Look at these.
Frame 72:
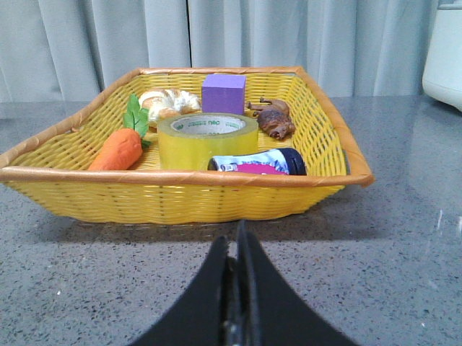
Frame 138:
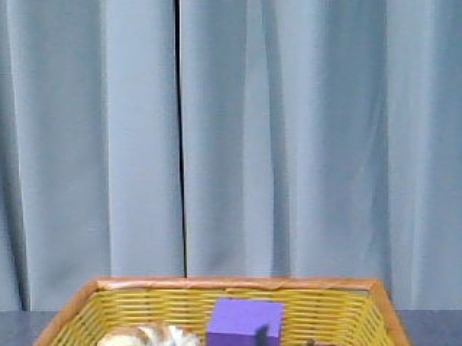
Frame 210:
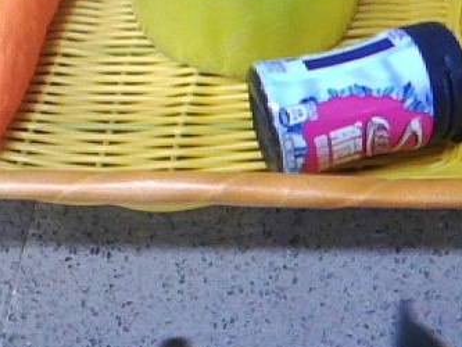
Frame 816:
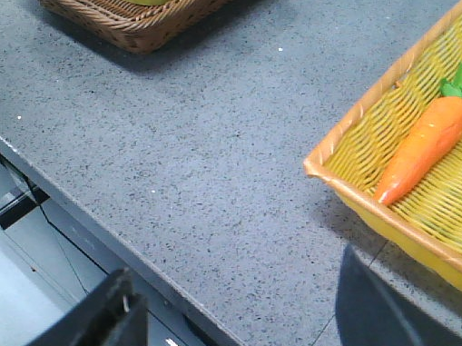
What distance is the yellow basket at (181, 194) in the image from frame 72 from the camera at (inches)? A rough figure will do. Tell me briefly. 10 inches.
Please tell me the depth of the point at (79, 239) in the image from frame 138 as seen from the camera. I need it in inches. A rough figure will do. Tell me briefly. About 33 inches from the camera.
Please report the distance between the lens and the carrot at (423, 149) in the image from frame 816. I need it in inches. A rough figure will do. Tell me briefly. 15 inches or so.
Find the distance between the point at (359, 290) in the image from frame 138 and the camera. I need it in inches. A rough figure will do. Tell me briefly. Around 26 inches.
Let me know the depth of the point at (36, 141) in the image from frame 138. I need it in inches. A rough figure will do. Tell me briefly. Looks like 32 inches.
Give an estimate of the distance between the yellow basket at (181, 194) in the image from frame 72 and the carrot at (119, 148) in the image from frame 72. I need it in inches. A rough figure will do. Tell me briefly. Around 6 inches, point to point.
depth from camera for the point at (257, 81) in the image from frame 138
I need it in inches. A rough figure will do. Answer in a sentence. It's 31 inches away.
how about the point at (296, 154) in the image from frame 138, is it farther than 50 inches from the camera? No.
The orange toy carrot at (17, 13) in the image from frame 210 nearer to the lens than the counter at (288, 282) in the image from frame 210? No.
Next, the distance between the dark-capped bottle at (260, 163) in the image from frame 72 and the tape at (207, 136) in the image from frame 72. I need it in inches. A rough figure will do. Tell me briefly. Close to 3 inches.
